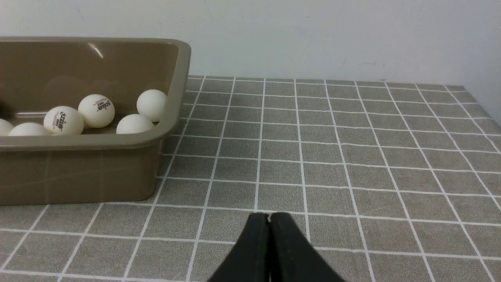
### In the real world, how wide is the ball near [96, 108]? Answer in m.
0.037

